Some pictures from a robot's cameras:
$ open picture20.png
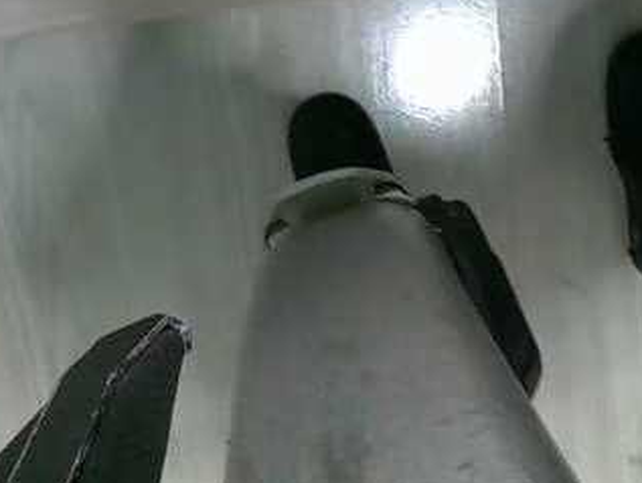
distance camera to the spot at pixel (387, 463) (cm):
14.3
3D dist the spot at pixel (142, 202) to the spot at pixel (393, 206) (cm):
36.3
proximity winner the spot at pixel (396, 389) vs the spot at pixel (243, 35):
spot at pixel (396, 389)
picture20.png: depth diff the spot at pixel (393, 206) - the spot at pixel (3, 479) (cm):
22.7
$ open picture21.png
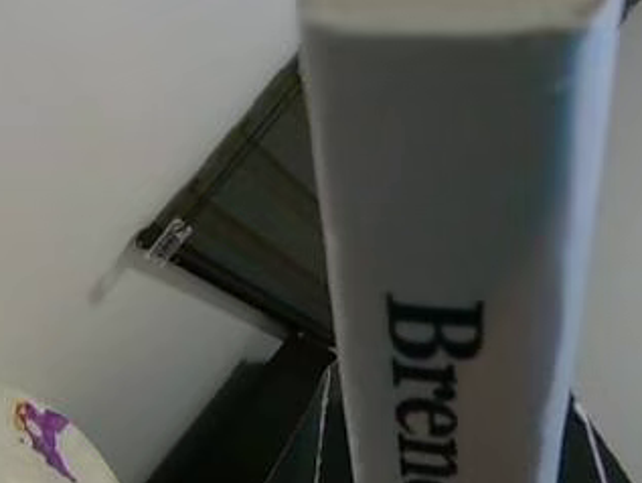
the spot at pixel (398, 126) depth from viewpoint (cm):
4.5
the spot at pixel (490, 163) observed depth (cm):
4.5
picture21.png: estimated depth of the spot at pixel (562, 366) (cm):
5.6
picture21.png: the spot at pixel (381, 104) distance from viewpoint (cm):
4.4
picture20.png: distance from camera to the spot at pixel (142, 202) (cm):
63.0
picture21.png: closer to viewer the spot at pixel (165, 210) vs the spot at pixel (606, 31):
spot at pixel (606, 31)
